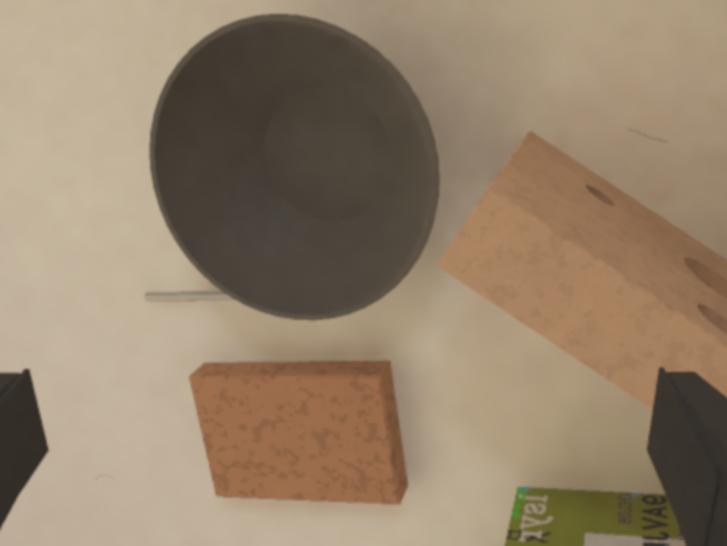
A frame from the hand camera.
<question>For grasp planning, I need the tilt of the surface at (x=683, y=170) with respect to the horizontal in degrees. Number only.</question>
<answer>0</answer>
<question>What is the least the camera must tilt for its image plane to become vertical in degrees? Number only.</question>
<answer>64</answer>
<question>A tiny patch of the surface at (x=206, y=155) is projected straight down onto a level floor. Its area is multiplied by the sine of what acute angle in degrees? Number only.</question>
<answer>35</answer>
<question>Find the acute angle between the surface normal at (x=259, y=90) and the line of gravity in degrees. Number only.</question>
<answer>47</answer>
